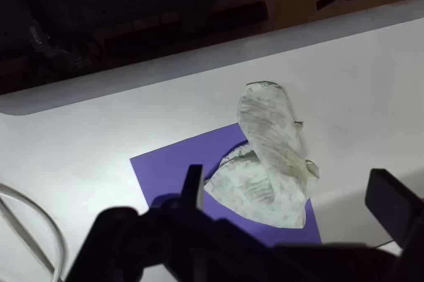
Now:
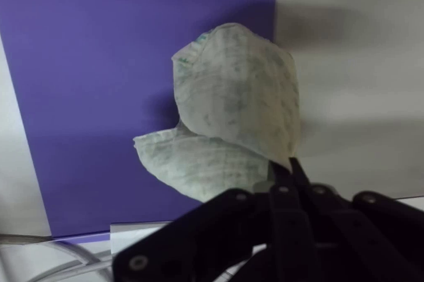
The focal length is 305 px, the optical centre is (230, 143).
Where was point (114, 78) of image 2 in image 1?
[213, 212]
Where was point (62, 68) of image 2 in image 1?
hidden
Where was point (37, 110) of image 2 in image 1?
hidden
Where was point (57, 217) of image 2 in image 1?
out of view
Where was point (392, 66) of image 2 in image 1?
[381, 148]
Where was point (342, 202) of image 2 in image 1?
on the gripper
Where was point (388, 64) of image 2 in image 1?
[378, 147]
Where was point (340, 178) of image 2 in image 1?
[374, 228]
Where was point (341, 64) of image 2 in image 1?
[347, 157]
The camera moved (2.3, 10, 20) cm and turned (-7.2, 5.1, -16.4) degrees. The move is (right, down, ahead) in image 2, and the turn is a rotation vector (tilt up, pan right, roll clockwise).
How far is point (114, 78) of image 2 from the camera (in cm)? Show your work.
Match in image 1: (213, 212)
Lens distortion: small
With the camera's turn undone = (213, 212) rotated by (7.2, -5.1, 16.4) degrees = (173, 162)
Disparity in y = 162 - 78 = 84 px
Pixels from centre = 162 - 143 = 19 px
Depth = (focal length * move down - pixels from centre * move ahead) / disparity = (305 * 10 - 19 * 20) / 84 = (3050 - 380) / 84 = 2670 / 84 = 31.8 cm
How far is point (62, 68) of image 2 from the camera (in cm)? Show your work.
Match in image 1: hidden, so can't triangulate
Depth ≈ 29.7 cm
